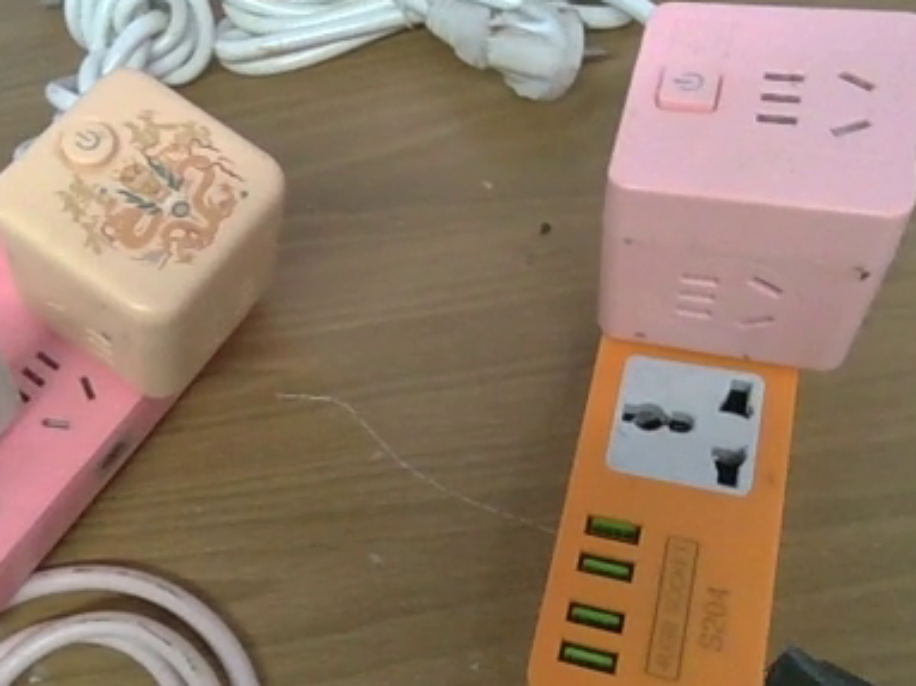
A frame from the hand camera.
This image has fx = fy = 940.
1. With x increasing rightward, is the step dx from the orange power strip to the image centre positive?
no
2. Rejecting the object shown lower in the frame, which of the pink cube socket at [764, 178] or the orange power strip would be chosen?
the pink cube socket
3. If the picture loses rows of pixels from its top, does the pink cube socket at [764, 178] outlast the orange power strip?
no
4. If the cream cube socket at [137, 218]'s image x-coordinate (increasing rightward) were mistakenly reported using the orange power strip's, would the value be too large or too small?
too large
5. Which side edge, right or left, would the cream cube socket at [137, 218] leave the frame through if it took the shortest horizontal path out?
left
